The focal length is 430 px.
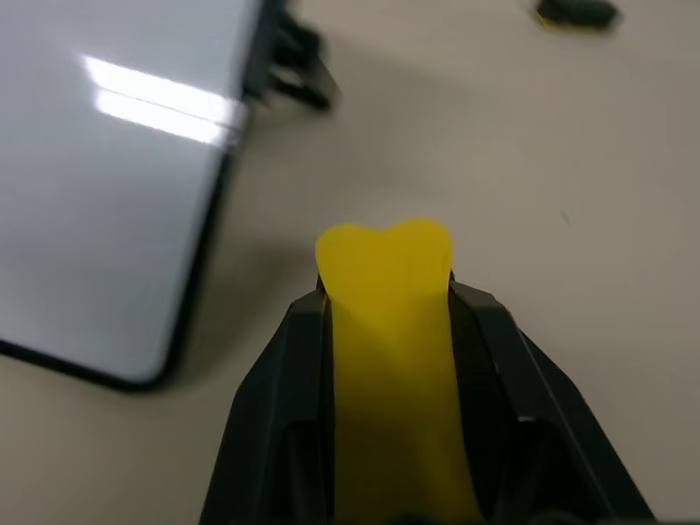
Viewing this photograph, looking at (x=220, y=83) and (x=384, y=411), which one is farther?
(x=220, y=83)

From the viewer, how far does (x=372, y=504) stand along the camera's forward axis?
0.245 feet

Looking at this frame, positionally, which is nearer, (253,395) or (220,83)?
(253,395)

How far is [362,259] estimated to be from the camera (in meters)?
0.095

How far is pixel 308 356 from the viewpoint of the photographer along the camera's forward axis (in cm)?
7.1

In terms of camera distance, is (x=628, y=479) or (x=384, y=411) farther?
(x=384, y=411)

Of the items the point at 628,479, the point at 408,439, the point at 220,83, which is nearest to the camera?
the point at 628,479

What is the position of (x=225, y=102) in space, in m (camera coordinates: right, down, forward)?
(-0.034, -0.046, 0.123)

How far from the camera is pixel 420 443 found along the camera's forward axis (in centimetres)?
7.7

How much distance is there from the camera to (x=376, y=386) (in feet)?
0.270

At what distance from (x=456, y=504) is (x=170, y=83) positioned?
0.126 metres

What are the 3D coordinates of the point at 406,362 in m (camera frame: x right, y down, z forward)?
(0.012, 0.019, 0.084)

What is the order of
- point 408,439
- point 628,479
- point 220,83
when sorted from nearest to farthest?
point 628,479, point 408,439, point 220,83

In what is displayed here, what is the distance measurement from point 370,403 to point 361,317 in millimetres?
17

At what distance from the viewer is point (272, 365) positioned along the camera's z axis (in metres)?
0.070

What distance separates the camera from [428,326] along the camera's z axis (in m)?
0.087

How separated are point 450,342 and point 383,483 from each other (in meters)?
0.029

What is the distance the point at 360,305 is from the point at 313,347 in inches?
0.79

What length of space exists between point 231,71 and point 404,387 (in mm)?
99

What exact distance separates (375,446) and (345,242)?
0.141 ft

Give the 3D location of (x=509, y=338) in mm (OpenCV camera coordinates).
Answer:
(27, 13, 72)

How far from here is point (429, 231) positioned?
0.320 feet

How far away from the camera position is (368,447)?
0.078 meters
